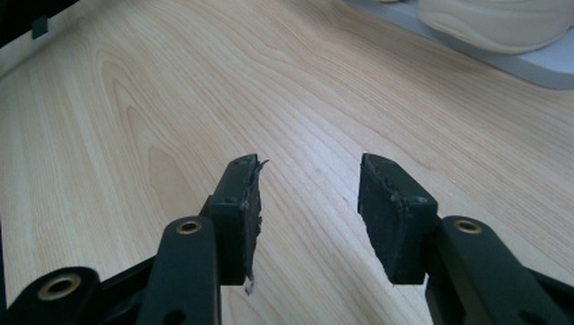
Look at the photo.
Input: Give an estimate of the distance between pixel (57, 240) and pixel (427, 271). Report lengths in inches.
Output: about 9.3 in
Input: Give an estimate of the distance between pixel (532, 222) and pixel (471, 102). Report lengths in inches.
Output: about 3.0 in
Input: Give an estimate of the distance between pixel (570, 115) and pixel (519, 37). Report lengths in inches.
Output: about 2.0 in
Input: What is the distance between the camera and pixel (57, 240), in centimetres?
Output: about 20.4 cm
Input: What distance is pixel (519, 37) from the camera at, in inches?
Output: about 6.4 in
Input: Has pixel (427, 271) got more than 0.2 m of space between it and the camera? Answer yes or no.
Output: no
